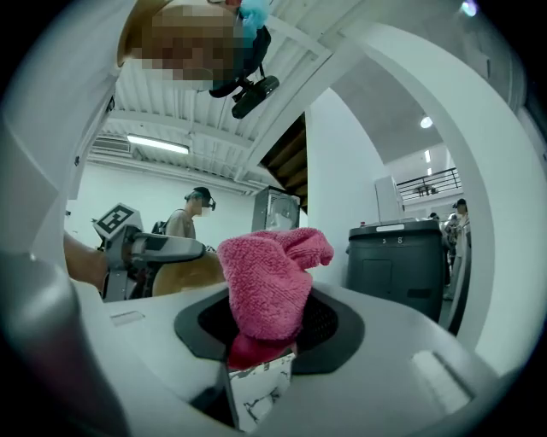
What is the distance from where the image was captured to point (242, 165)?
2473mm

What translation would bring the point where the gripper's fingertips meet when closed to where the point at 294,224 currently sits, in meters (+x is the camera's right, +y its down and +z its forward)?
(0.329, 0.066, 1.765)

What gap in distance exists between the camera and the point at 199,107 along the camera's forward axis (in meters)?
1.384

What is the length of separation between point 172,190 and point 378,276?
388.8 centimetres

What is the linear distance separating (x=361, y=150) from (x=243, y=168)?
218.0cm

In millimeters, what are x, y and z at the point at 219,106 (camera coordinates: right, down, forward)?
(-753, -1556, 1418)

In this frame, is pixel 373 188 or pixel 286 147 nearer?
pixel 373 188

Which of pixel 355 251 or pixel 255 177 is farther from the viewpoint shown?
pixel 255 177

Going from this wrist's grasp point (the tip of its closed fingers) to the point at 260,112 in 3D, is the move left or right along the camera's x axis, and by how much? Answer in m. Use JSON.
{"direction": "left", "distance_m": 0.167}

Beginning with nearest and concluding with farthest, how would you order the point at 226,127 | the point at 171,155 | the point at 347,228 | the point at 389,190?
the point at 347,228 → the point at 389,190 → the point at 226,127 → the point at 171,155

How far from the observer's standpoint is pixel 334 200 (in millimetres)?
970

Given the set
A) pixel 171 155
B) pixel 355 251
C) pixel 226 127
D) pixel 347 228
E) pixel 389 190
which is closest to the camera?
pixel 355 251

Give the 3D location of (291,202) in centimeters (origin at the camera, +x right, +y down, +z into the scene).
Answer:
(29.4, -20.1, 193.0)

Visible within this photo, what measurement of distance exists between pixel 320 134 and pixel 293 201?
3.467ft

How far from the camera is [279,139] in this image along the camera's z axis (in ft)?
6.721

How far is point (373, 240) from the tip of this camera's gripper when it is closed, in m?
0.720

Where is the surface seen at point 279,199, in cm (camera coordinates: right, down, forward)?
(10.6, -24.0, 183.2)

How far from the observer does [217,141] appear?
1871 millimetres

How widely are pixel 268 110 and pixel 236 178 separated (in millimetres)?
1743

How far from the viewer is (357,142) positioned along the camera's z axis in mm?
1647

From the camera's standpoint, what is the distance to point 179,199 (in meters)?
2.804

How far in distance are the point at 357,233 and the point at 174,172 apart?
3534mm

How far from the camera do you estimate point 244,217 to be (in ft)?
11.975

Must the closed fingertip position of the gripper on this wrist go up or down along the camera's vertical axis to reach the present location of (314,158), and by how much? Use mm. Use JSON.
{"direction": "up", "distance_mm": 522}

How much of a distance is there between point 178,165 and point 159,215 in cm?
137.9

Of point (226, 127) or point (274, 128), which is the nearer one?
point (274, 128)

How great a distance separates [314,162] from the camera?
0.959m
